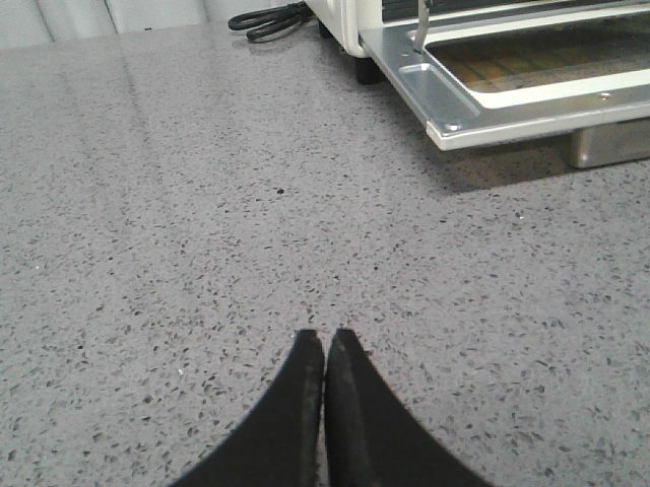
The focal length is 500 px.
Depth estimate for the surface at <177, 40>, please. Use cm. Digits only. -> 53.9
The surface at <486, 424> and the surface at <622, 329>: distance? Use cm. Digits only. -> 6.1
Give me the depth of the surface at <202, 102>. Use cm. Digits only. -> 38.0
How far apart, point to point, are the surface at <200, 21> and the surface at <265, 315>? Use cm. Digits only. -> 50.5
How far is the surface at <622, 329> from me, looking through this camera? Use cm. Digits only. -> 16.8
